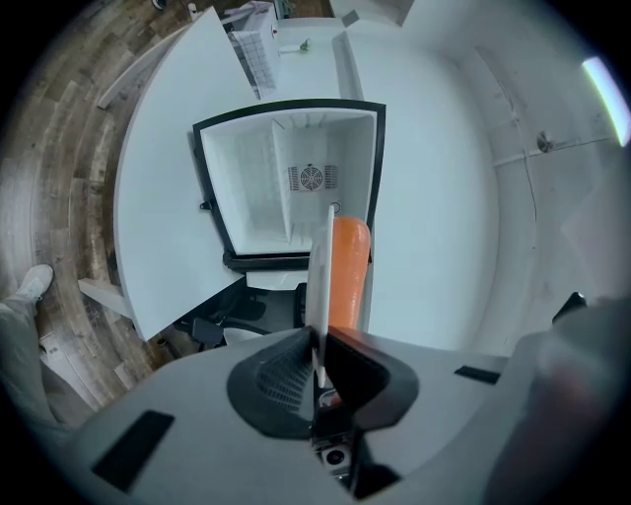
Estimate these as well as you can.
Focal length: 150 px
Query: If you stretched a string from the surface at (387, 314) straight to the surface at (444, 275), how long would it be?
(a) 1.061 meters
(b) 0.592 meters
Result: b
Query: If I'm looking through this camera, how far away is the surface at (282, 258)?
(a) 0.456 meters
(b) 0.933 meters
(c) 1.906 meters
Result: a
Query: camera-to-surface at (387, 314) minus camera-to-surface at (363, 343)?
(a) 0.209 meters
(b) 0.996 meters
(c) 0.456 meters
(d) 0.096 meters
Result: b
Query: camera to the surface at (388, 285) distance pls
(a) 1.020 meters
(b) 0.230 meters
(c) 0.485 meters
Result: a
Query: How far is the surface at (262, 231) from me, looking through this camera?
(a) 0.369 meters
(b) 0.250 meters
(c) 0.546 meters
Result: c
Query: farther from camera: the surface at (202, 204) or the surface at (444, 275)?
(a) the surface at (444, 275)
(b) the surface at (202, 204)
Result: a
Query: Between the surface at (388, 285) and the surface at (202, 204), what's the distance?
(a) 1.905 meters
(b) 0.690 meters
(c) 0.415 meters
(d) 1.146 meters
Result: d
